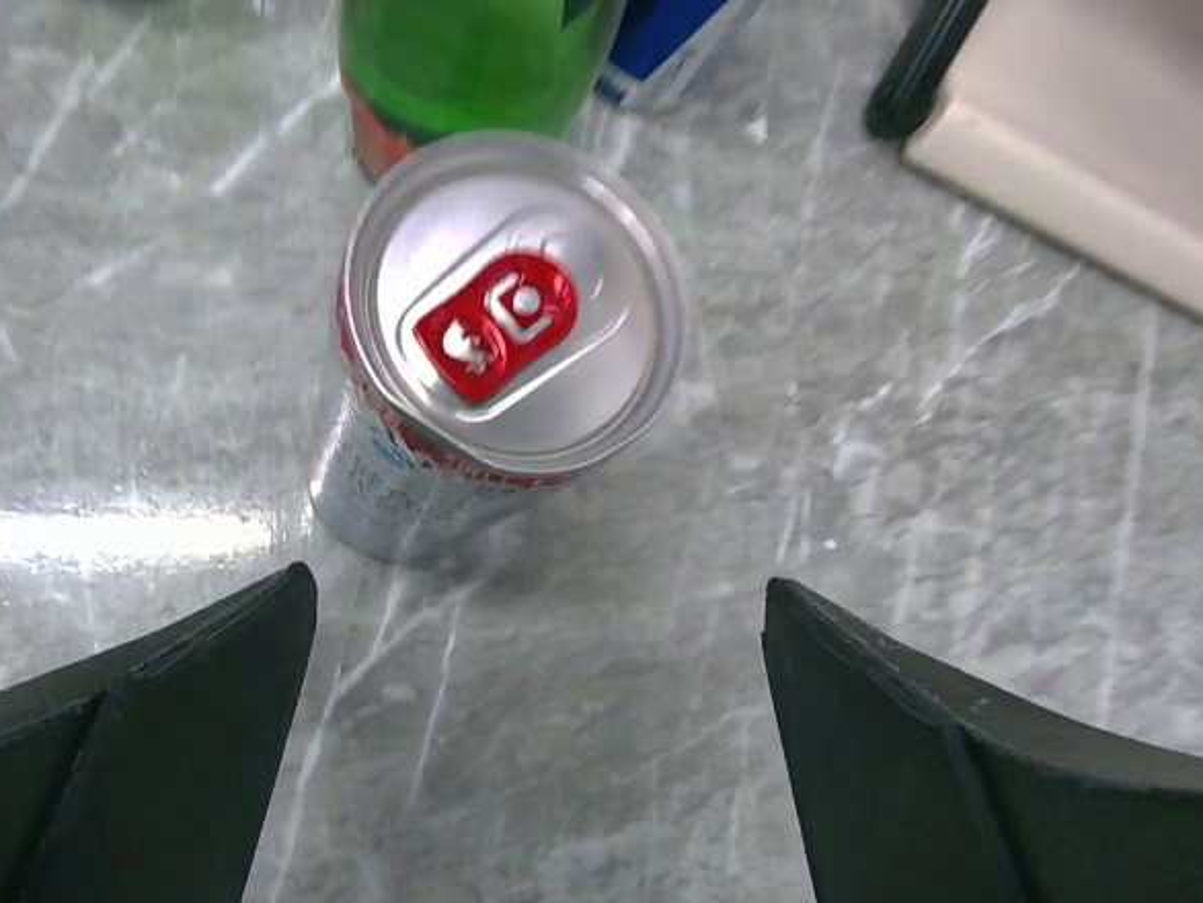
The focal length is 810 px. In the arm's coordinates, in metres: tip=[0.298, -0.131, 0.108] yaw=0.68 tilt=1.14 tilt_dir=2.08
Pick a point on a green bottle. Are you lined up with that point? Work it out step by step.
Green bottle: pixel (436, 70)
Where the gripper would land if lowered vertically: (436, 623)
Offset right in the image ≈ -0.022 m
Offset up in the image ≈ 0.123 m
Image right, in the arm's axes = (cos(yaw), sin(yaw)) = (cos(0.68), sin(0.68)) = (0.778, 0.629)
Image up, in the arm's axes = (-sin(yaw), cos(yaw)) = (-0.629, 0.778)
Move = offset right · image right + offset up · image up = -0.022 · (0.778, 0.629) + 0.123 · (-0.629, 0.778) = (-0.094, 0.082) m
Target = tip + move = (0.298, -0.131) + (-0.094, 0.082) = (0.204, -0.049) m
Length of the move = √((-0.094)² + 0.082²) = 0.125 m
Lined up (within 0.02 m)? 0.125 ≥ 0.02, so no
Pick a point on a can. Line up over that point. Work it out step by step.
Can: pixel (510, 306)
Where the gripper would land if lowered vertically: (436, 623)
Offset right in the image ≈ -0.018 m (measured parallel to the ground, though from here the point appears right of the landing spot)
Offset up in the image ≈ 0.036 m
Image right, in the arm's axes = (cos(yaw), sin(yaw)) = (cos(0.68), sin(0.68)) = (0.778, 0.629)
Image up, in the arm's axes = (-sin(yaw), cos(yaw)) = (-0.629, 0.778)
Move = offset right · image right + offset up · image up = -0.018 · (0.778, 0.629) + 0.036 · (-0.629, 0.778) = (-0.037, 0.017) m
Target = tip + move = (0.298, -0.131) + (-0.037, 0.017) = (0.261, -0.114) m
Length of the move = √((-0.037)² + 0.017²) = 0.041 m
Lined up before moving (within 0.02 m)? 0.041 ≥ 0.02, so no
